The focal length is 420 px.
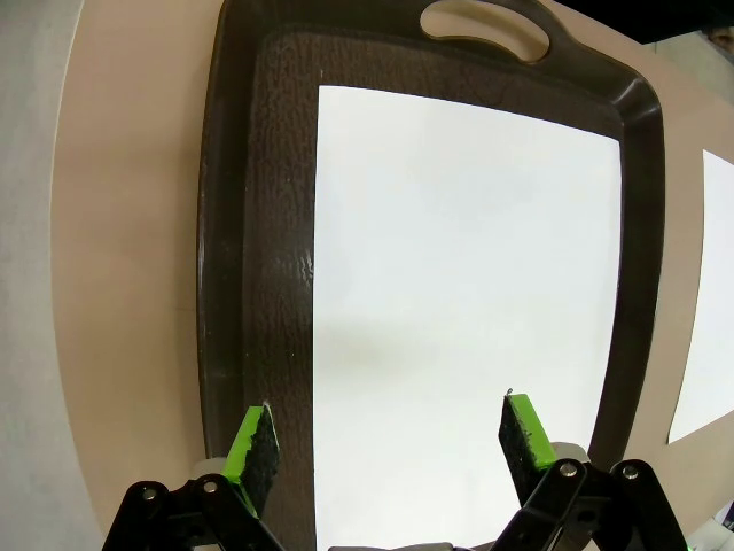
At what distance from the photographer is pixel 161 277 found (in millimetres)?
192

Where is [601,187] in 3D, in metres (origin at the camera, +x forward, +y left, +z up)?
(0.244, -0.160, 0.063)

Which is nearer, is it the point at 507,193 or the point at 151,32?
the point at 151,32

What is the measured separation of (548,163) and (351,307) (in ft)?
0.488

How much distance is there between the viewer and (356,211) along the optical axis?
20.6 centimetres

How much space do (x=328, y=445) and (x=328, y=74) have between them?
200mm

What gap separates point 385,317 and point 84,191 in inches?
6.87

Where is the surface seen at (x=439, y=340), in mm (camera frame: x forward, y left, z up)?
(227, -41, -33)

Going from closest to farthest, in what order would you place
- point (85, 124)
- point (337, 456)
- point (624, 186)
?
point (85, 124) < point (337, 456) < point (624, 186)

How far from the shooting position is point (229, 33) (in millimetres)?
159

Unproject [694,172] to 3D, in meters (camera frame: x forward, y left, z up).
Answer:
(0.281, -0.299, 0.098)

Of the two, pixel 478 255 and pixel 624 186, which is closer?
pixel 478 255

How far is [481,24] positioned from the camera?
0.208 meters

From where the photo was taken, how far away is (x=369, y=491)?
0.754 ft

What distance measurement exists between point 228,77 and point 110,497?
247 mm

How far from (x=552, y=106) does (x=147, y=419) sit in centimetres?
30.3

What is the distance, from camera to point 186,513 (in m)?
0.085

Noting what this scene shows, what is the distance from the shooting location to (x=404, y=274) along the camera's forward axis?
217 millimetres

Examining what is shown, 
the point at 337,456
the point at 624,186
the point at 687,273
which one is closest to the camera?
the point at 337,456

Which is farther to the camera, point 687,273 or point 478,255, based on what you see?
point 687,273

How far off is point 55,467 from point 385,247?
24.8 cm

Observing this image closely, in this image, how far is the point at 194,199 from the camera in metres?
0.191

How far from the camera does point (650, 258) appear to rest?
24.3 centimetres
